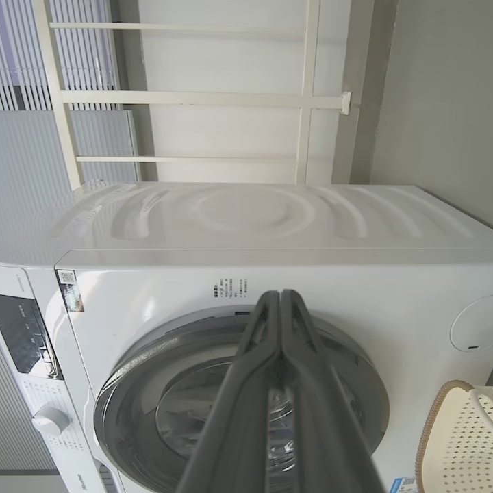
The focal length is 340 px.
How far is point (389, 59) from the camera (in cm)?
100.7
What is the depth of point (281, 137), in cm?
111.5
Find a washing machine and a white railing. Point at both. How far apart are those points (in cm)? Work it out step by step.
Washing machine: at (122, 285), depth ≈ 40.3 cm
White railing: at (305, 101), depth ≈ 105.4 cm
Gap in the image plane ≈ 58.0 cm
Depth gap = 105.4 − 40.3 = 65.1 cm
Total distance = √(gap in the image plane² + depth gap²) = √(58.0² + 65.1²) = 87.2 cm
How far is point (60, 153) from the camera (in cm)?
101.5
